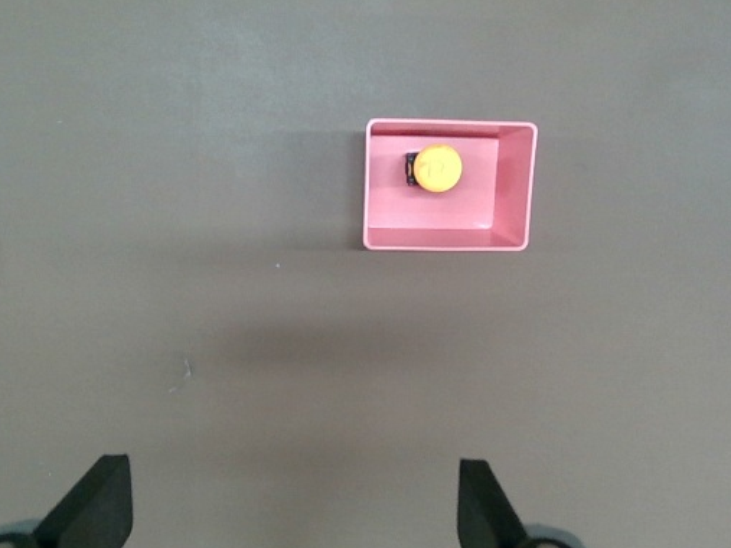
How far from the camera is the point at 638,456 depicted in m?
0.64

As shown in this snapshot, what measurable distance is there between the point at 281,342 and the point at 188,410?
0.395ft

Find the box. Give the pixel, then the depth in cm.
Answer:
[519, 202], 50.2 cm

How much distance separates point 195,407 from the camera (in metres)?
0.56

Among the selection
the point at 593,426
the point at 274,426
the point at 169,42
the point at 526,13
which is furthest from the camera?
the point at 593,426

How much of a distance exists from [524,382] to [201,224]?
371 millimetres

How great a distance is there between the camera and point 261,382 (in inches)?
22.28

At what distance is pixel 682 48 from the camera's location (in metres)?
0.55

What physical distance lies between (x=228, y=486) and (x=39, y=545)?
20.16 inches

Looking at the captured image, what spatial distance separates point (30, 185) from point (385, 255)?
0.34 meters

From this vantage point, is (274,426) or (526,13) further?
(274,426)

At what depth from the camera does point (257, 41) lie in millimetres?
498

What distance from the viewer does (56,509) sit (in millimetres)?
118

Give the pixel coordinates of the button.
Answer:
[437, 169]

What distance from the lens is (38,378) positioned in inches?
21.15

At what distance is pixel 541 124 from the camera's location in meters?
0.55

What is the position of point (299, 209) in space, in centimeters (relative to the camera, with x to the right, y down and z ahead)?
(-6.4, -6.2, 53.4)

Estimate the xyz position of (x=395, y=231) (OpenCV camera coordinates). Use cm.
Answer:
(2.8, -4.1, 53.6)

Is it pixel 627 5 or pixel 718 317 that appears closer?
pixel 627 5
